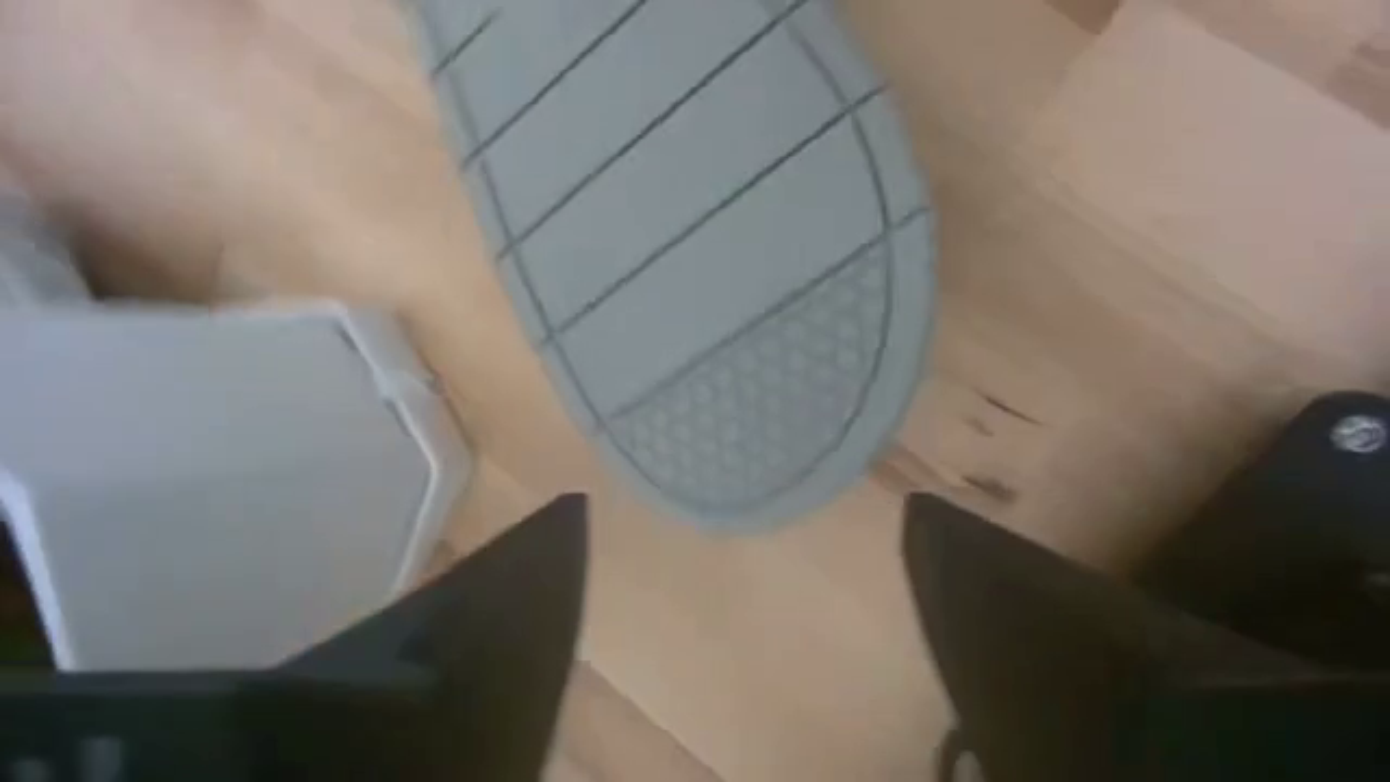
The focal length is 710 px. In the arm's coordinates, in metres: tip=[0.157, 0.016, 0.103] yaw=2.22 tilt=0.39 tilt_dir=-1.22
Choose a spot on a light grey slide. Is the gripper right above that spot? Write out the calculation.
Light grey slide: at (687, 166)
Going straight down, the gripper lands at: (823, 425)
Gap right in the picture ≈ -0.033 m
Gap up in the picture ≈ 0.055 m
Picture right, in the arm's axes = (cos(yaw), sin(yaw)) = (cos(2.22), sin(2.22)) = (-0.605, 0.797)
Picture up, in the arm's axes = (-sin(yaw), cos(yaw)) = (-0.797, -0.605)
Move = gap right · picture right + gap up · picture up = -0.033 · (-0.605, 0.797) + 0.055 · (-0.797, -0.605) = (-0.024, -0.060) m
New position = tip + move = (0.157, 0.016) + (-0.024, -0.060) = (0.133, -0.044) m
Length of the move = √((-0.024)² + (-0.060)²) = 0.065 m
Lined up (within 0.02 m)? 0.065 ≥ 0.02, so no
